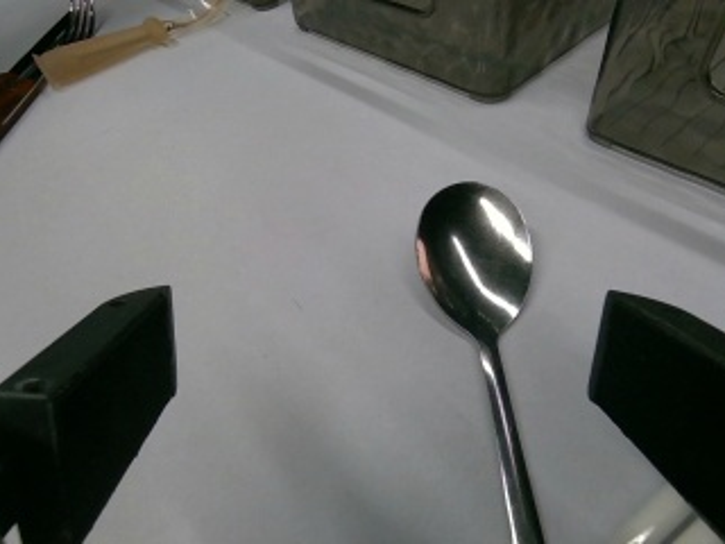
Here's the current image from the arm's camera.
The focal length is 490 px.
From where the picture was taken, the point at column 513, row 286 is about fifteen centimetres away.
In this photo, of the point at column 689, row 103 and the point at column 442, row 132, the one closer to the camera is the point at column 689, row 103.
The range from the camera to the point at column 352, row 284 is seventeen centimetres.
The range from the camera to the point at column 338, row 157 is twenty-one centimetres.
